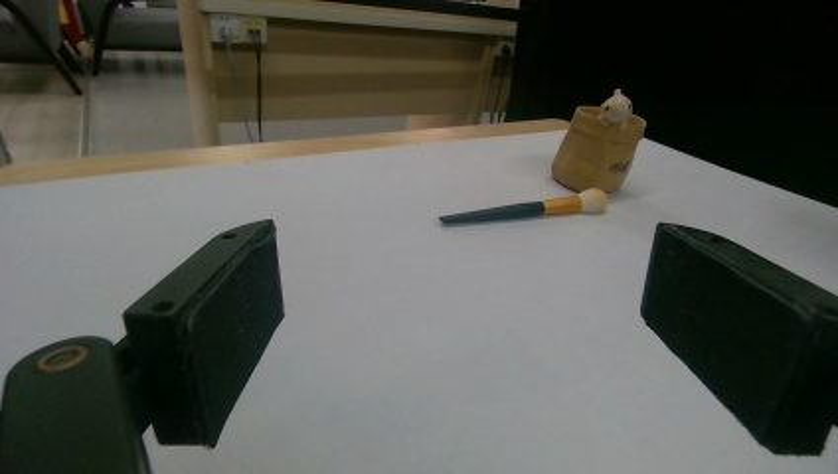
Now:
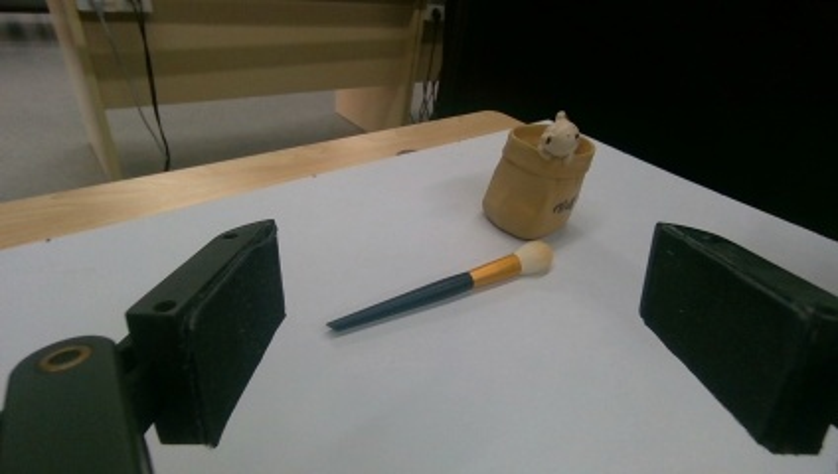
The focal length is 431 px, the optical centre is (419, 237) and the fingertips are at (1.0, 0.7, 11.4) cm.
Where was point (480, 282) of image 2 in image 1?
[549, 210]
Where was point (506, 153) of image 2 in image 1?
[573, 123]
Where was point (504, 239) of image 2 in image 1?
[570, 192]
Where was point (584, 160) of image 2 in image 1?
[636, 130]
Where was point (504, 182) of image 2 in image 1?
[570, 147]
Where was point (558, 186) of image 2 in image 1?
[614, 148]
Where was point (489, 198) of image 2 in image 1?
[557, 161]
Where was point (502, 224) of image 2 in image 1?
[568, 181]
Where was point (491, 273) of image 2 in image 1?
[558, 205]
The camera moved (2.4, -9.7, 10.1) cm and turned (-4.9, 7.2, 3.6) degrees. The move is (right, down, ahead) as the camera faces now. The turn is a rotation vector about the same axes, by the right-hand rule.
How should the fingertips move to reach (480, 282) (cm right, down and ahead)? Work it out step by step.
Same point in image 1: (549, 210)
Lens distortion: small
Without the rotation = (549, 210) rotated by (4.9, -7.2, -3.6) degrees = (490, 168)
Parallax in y = 168 - 282 = -114 px
Pixels from centre = 168 - 237 = -69 px
Depth = (focal length × move down - pixels from centre × move ahead) / parallax = (431 × (-9.7) - (-69) × 10.1) / (-114) = (-4180.7 - (-696.9)) / (-114) = -3483.8 / (-114) = 30.6 cm
Right of the camera = (x - centre x) × depth / focal length = (480 - 419) × 30.6 / 431 = 4.3 cm
Down from the camera = (y - centre y) × depth / focal length = (282 - 237) × 30.6 / 431 = 3.2 cm
From the fingertips = (right, down, depth) - fingertips = (4.3, 3.2, 30.6) - (1.0, 0.7, 11.4) = (3.3, 2.5, 19.2) cm
Would closing now pinch that exact spot? no
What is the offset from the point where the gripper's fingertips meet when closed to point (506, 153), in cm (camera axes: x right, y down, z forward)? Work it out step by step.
Same point in image 1: (573, 123)
Lens distortion: small
Without the rotation = (573, 123) rotated by (4.9, -7.2, -3.6) degrees = (509, 80)
Parallax in y = 80 - 153 = -73 px
Pixels from centre = 80 - 237 = -157 px
Depth = (focal length × move down - pixels from centre × move ahead) / parallax = (431 × (-9.7) - (-157) × 10.1) / (-73) = (-4180.7 - (-1585.7)) / (-73) = -2595 / (-73) = 35.5 cm
Right of the camera ≈ 7.3 cm
Down from the camera ≈ -7.0 cm
From the fingertips = (right, down, depth) - fingertips = (7.3, -7.0, 35.5) - (1.0, 0.7, 11.4) = (6.3, -7.7, 24.1) cm
Would closing now pinch that exact spot? no
